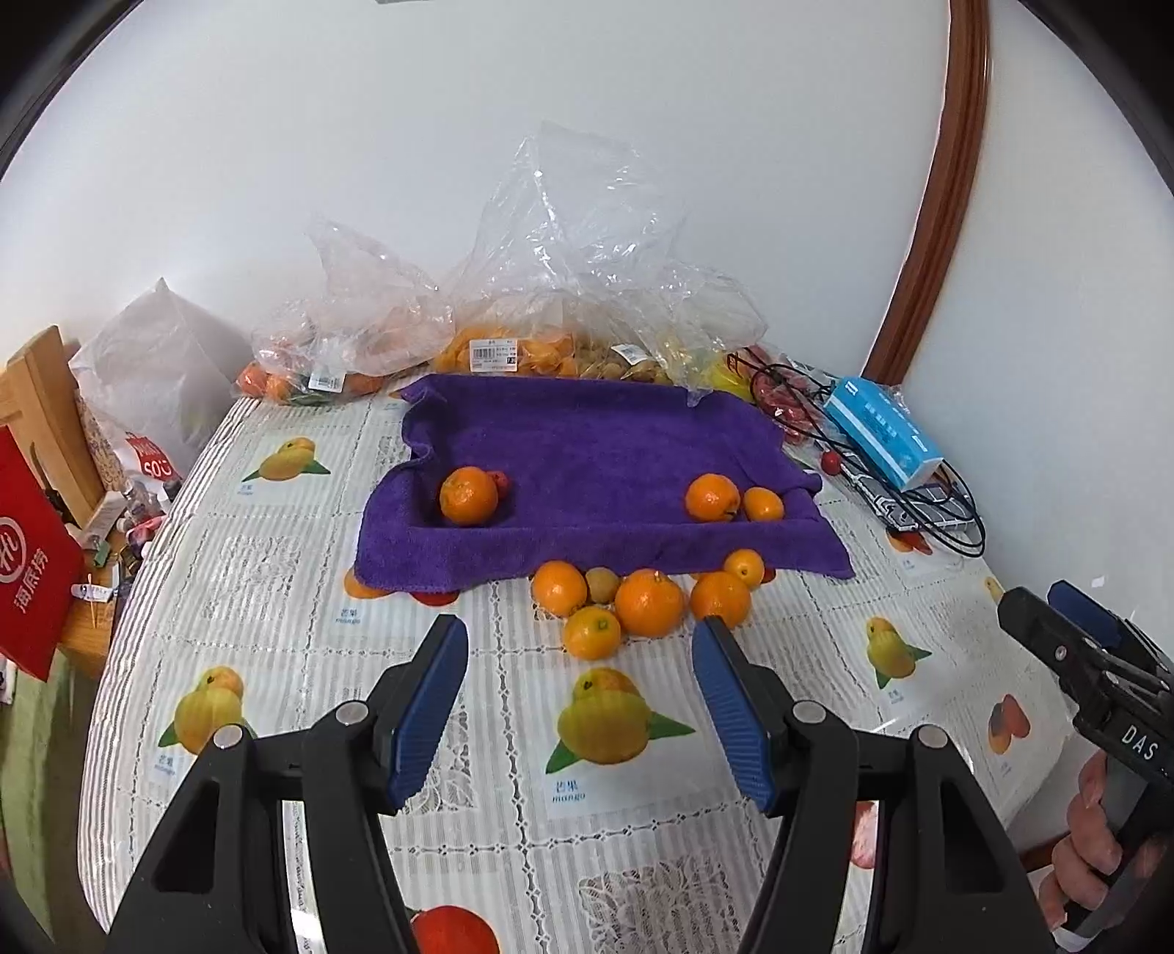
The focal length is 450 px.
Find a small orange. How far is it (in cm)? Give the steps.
Location: (467, 492)
Endpoints: (439, 496), (498, 496)
Size in pixels = 498 − 439 = 59 px
Real size ≈ 4.2 cm
Distance = focal length × real size ÷ size in pixels = 450 × 4.2 ÷ 59 = 32.0 cm
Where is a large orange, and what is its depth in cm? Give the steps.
Location: (650, 604)
Endpoints: (618, 589), (680, 620)
Size in pixels = √((680 − 618)² + (620 − 589)²) = 69 px
Real size ≈ 4.3 cm
Distance = focal length × real size ÷ size in pixels = 450 × 4.3 ÷ 69 = 28.0 cm
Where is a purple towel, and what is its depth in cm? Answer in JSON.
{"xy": [601, 461], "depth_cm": 40.1}
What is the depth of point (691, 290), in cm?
31.6
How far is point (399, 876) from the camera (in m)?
0.153
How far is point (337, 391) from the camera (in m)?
0.394
